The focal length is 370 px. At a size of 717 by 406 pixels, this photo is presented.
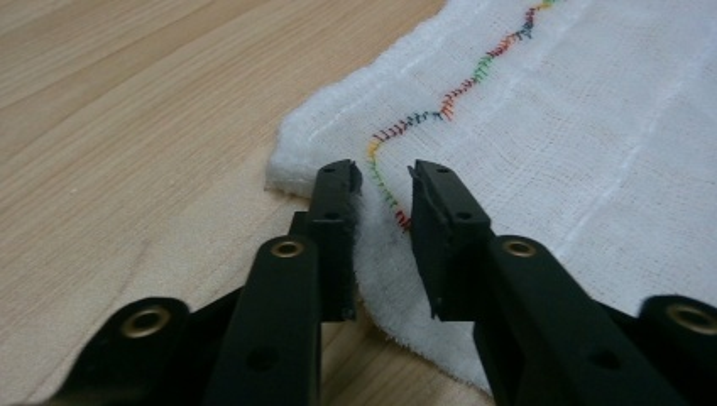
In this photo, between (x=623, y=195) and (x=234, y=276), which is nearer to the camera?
(x=234, y=276)

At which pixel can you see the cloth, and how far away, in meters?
(548, 127), 0.134 meters

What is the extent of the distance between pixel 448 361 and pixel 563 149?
8.6 centimetres

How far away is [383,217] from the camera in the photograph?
0.332ft

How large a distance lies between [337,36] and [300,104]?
37 millimetres

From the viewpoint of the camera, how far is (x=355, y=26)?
14.8 cm

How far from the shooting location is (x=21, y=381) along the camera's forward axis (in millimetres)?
89

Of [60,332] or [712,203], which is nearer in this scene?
[60,332]

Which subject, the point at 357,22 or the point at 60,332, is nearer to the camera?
the point at 60,332

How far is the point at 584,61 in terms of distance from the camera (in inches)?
5.92

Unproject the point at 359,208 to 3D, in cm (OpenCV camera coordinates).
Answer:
(0.0, 0.1, 9.9)

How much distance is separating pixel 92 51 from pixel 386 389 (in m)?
0.151

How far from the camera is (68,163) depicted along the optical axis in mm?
113

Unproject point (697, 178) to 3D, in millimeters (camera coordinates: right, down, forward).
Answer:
(119, -9, 128)

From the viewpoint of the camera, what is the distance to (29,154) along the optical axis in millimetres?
113

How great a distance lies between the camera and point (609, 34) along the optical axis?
6.20 inches

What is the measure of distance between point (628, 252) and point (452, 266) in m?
0.078

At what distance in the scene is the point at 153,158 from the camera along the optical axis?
0.381 feet
